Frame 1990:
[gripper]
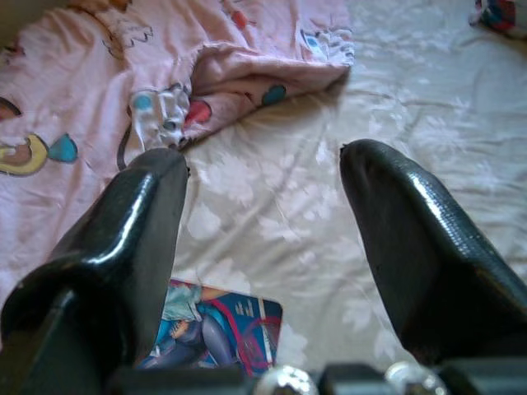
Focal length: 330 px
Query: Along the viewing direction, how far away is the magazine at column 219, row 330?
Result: 33.6 centimetres.
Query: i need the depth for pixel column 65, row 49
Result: 61.6 centimetres.
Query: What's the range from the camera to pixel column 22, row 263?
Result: 34.9 centimetres.
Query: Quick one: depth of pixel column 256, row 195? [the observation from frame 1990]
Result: 45.4 centimetres.
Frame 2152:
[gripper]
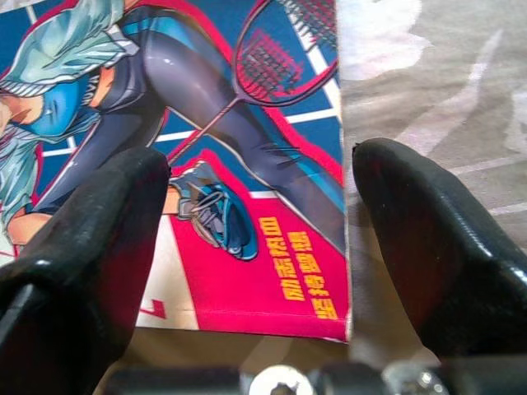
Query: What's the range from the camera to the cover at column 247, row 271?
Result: 10.7 centimetres.
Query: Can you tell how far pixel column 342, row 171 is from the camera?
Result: 10.2 centimetres.
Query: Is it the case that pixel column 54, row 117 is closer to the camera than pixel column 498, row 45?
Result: No.
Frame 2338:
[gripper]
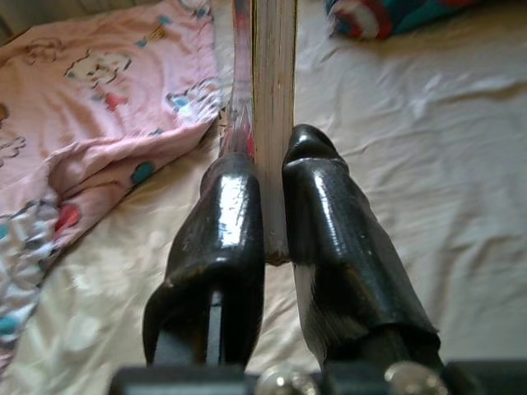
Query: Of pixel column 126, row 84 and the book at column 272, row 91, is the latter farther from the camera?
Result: No.
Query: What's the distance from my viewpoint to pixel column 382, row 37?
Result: 78.8 centimetres.
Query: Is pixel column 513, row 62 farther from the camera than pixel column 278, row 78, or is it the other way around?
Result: Pixel column 513, row 62.
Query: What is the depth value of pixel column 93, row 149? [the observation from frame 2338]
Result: 55.4 centimetres.
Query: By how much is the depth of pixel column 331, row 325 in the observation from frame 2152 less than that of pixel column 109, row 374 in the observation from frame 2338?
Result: 29.5 centimetres.
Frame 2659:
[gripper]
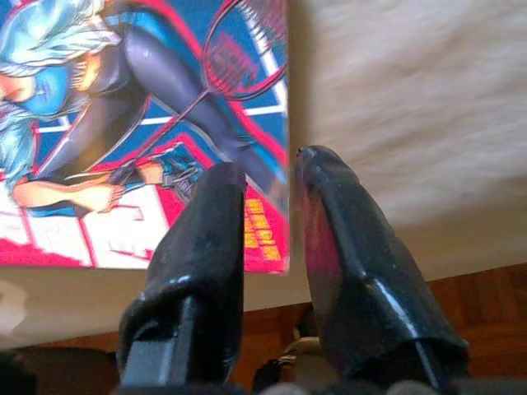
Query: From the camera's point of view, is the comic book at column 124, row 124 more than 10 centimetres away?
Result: Yes.
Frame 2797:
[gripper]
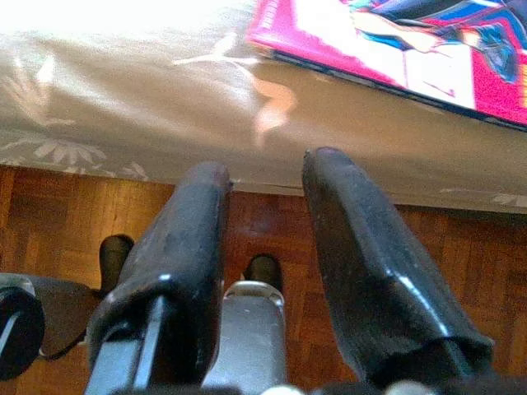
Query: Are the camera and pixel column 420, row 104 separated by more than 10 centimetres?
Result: Yes.
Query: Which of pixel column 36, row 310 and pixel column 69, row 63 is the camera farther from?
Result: Pixel column 36, row 310.
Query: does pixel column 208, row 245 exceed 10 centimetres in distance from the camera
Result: No.
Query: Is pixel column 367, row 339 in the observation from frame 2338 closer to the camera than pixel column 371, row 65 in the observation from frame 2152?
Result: Yes.
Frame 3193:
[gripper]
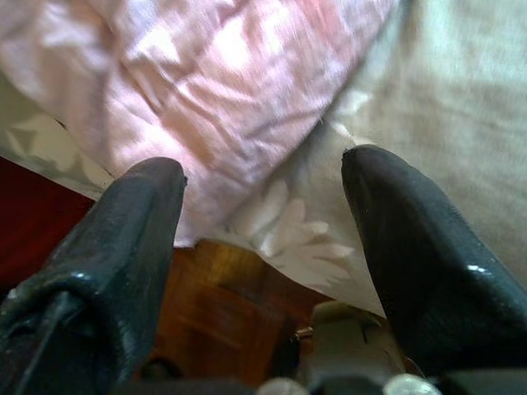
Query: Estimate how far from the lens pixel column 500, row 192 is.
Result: 10.4 centimetres.
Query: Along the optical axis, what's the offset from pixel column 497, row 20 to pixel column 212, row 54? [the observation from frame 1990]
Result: -24.0 centimetres.
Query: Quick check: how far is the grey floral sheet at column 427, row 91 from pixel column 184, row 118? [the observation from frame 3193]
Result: 8.4 centimetres.
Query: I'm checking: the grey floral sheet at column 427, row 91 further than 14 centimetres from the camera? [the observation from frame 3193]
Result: No.
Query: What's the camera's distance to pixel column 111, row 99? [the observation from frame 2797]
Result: 26.2 centimetres.
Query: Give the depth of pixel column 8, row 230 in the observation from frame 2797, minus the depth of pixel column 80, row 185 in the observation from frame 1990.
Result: 40.4 centimetres.
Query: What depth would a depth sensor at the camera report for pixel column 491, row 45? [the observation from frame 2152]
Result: 10.4 centimetres.
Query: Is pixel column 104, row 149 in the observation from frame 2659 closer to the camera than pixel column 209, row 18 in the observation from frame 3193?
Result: No.
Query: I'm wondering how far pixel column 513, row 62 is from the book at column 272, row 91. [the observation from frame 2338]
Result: 82.7 centimetres.
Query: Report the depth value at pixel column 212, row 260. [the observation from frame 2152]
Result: 11.1 centimetres.
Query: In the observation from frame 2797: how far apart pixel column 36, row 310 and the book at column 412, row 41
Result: 43.3 centimetres.
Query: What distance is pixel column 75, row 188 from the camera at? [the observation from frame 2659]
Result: 16.4 centimetres.
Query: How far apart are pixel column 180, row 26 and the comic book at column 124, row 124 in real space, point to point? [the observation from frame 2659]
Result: 5.2 centimetres.
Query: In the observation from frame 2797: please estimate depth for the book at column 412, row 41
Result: 23.1 centimetres.
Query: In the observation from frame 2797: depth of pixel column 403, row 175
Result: 28.2 centimetres.
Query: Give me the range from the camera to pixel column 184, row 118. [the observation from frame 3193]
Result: 11.7 centimetres.
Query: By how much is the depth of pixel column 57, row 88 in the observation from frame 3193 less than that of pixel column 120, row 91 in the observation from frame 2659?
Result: 2.7 centimetres.
